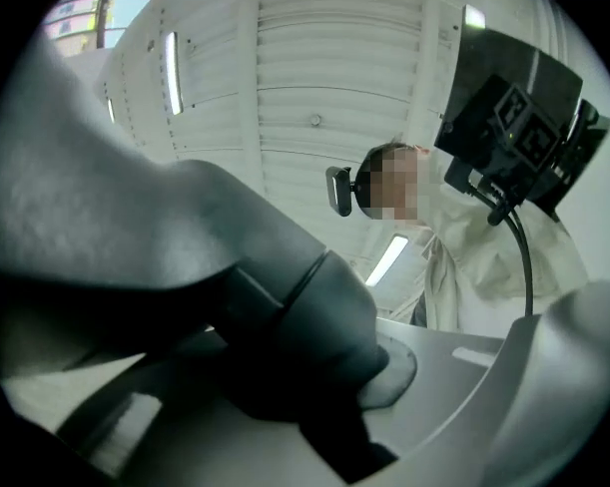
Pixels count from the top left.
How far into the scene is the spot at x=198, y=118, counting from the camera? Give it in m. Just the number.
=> 1.42
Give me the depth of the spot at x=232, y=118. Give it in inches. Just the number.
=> 54
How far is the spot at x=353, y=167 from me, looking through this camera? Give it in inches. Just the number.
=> 57
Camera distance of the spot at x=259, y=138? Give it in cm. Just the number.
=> 148
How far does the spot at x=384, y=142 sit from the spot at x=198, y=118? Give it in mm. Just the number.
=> 2348
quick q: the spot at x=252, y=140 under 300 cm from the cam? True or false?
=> True
